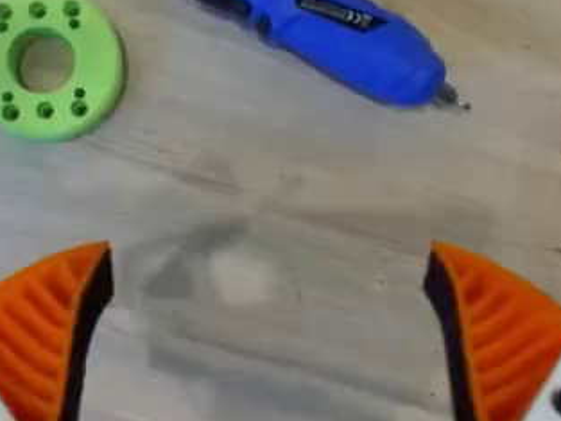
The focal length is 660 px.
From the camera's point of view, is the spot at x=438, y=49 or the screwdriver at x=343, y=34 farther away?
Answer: the spot at x=438, y=49
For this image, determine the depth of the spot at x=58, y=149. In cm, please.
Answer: ~40.4 centimeters
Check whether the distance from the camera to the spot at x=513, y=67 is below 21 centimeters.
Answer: no
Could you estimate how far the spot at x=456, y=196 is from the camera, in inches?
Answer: ~17.4 inches
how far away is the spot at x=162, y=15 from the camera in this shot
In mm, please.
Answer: ~415 millimeters
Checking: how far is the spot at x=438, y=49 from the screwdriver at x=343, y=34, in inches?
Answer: ~3.9 inches
